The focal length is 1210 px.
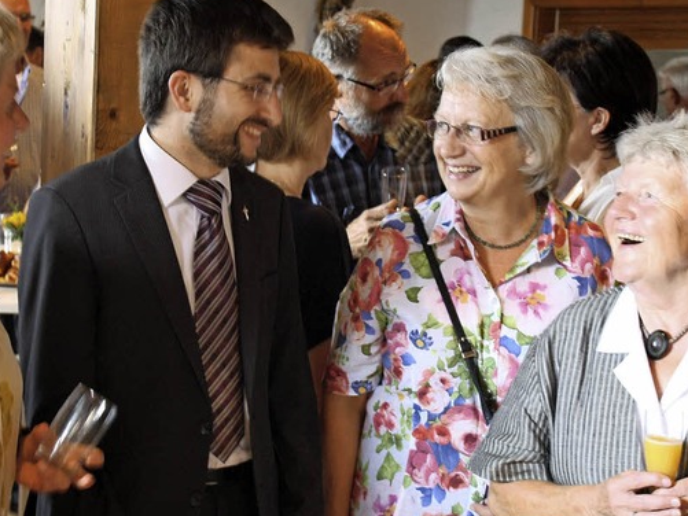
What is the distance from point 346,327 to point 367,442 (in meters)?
0.27

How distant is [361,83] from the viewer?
4641 millimetres

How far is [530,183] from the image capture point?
2.84m

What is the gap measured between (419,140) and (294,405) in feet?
7.75

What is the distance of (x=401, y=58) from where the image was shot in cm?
480

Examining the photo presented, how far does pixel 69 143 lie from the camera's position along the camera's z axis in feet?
10.8

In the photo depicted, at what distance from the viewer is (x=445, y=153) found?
277 centimetres

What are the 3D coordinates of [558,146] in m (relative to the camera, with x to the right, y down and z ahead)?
(0.51, -0.26, 2.83)

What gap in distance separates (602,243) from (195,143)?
100 centimetres

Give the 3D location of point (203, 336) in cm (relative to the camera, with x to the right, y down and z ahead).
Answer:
(-29, 16, 248)

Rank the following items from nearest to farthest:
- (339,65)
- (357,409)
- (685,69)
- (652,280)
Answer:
(652,280) → (357,409) → (339,65) → (685,69)

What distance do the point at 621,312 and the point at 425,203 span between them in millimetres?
653

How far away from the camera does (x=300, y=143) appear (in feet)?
10.5

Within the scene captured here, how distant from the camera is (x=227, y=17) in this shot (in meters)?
2.57

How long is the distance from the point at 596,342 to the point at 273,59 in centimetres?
93

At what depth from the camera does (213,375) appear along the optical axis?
8.15ft

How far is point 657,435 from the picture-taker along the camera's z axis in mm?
2209

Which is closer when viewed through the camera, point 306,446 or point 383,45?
point 306,446

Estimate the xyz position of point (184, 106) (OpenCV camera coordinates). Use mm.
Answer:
(-337, -321, 2558)

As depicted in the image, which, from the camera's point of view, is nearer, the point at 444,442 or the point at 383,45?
the point at 444,442

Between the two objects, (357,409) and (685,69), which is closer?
(357,409)

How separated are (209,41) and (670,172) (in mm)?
998

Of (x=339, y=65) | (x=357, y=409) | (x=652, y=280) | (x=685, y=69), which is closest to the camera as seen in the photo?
(x=652, y=280)
